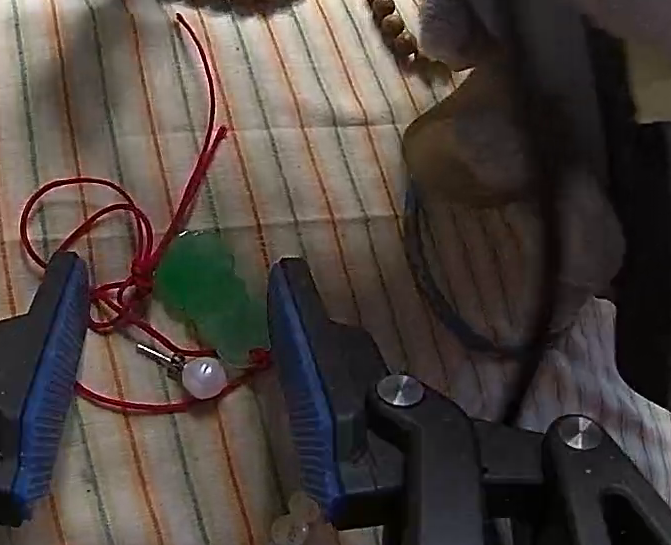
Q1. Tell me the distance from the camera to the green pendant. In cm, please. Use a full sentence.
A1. The green pendant is at a depth of 13.0 cm.

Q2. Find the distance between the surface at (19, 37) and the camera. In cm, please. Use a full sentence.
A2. The estimated depth of the surface at (19, 37) from the camera is 12.2 cm.

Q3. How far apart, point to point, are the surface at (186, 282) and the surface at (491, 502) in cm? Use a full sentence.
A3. Taking depth into account, the surface at (186, 282) and the surface at (491, 502) are 7.8 cm apart.

